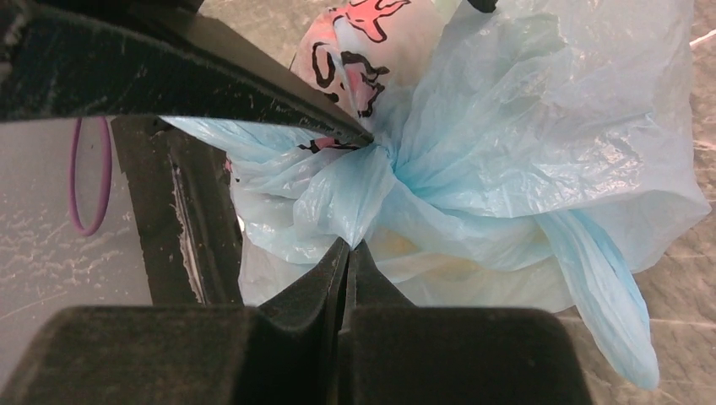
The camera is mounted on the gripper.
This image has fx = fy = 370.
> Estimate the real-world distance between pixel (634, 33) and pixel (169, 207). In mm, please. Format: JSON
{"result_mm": 362}
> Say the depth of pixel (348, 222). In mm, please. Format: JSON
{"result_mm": 136}
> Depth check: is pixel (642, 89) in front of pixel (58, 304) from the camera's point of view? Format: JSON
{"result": true}
